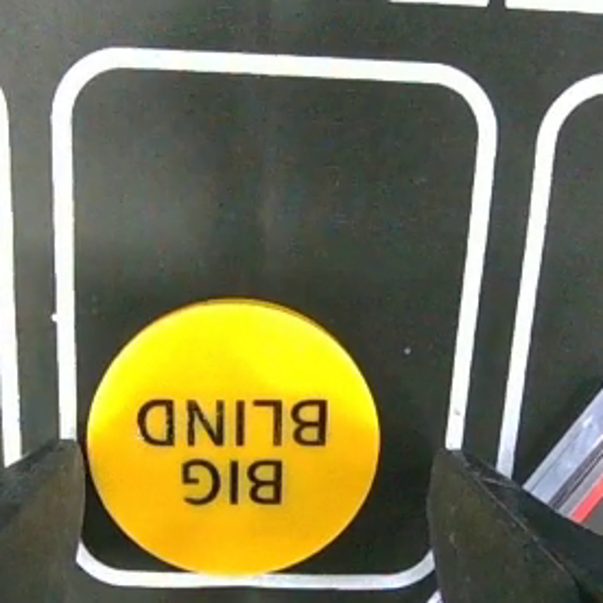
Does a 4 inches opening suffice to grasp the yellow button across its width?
yes

